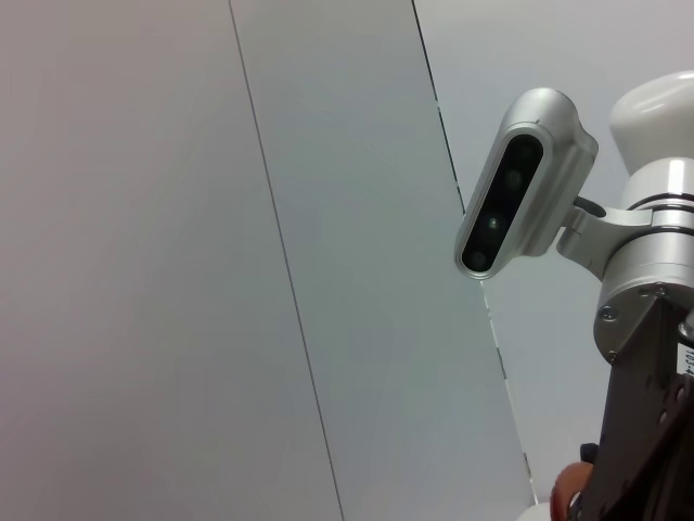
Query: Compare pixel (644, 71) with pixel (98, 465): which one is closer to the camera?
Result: pixel (98, 465)
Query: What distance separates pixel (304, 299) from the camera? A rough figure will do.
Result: around 23 in
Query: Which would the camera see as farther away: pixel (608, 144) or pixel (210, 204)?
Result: pixel (608, 144)
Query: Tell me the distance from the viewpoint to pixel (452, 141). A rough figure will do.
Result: around 34 in
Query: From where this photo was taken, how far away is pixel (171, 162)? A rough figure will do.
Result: around 20 in
